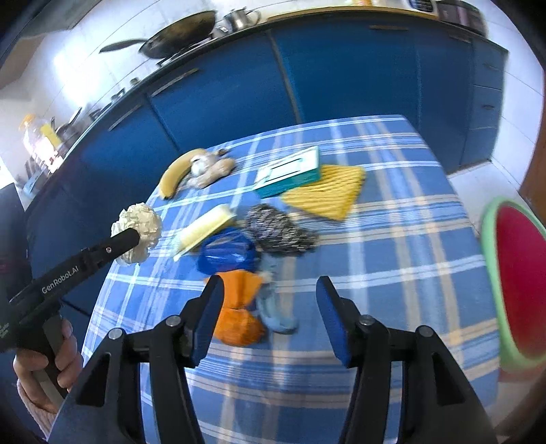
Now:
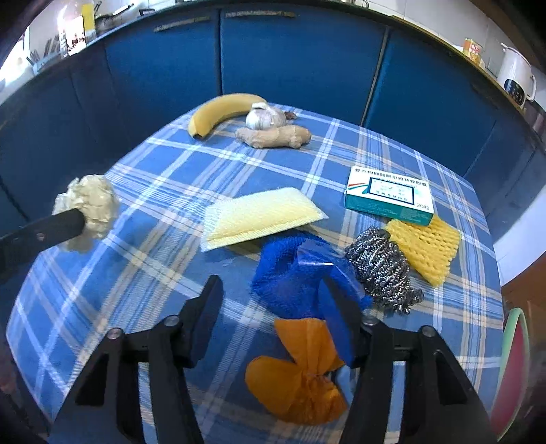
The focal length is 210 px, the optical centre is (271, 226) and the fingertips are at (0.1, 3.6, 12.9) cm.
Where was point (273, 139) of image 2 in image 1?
[209, 177]
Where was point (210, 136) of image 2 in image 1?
[175, 193]
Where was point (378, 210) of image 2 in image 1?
[281, 188]
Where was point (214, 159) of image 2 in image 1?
[180, 208]
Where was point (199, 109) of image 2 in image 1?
[162, 178]
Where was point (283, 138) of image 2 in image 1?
[215, 173]
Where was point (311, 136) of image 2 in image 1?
[235, 160]
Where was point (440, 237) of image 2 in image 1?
[339, 180]
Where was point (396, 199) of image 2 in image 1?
[287, 174]
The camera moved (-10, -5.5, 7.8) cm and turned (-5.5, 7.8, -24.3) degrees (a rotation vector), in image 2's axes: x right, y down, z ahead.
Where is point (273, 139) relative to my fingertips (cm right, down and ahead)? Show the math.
Match in image 1: (209, 177)
Lens distortion: small
Without the rotation = (209, 177) rotated by (5.5, -7.8, 24.3) degrees = (207, 124)
Parallax in x = 207 − 273 = -66 px
Pixels from centre = 207 − 271 = -64 px
Depth = (focal length × move right − pixels from centre × move ahead) / parallax = (210 × (-10) − (-64) × 7.8) / (-66) = (-2100 − (-499.2)) / (-66) = -1600.8 / (-66) = 24.3 cm
Right of the camera ≈ 0.2 cm
Down from the camera ≈ -10.6 cm
From the fingertips = (right, down, depth) − fingertips = (0.2, -10.6, 24.3) − (0.1, 3.6, 12.9) = (0.1, -14.2, 11.4) cm
Between the fingers? no
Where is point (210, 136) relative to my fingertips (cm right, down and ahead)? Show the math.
Match in image 1: (175, 193)
Lens distortion: too large to triangulate
Depth by eye ≈ 26.2 cm
Right of the camera ≈ -8.4 cm
Down from the camera ≈ -12.4 cm
From the fingertips = (right, down, depth) − fingertips = (-8.4, -12.4, 26.2) − (0.1, 3.6, 12.9) = (-8.5, -16.0, 13.3) cm
Between the fingers? no
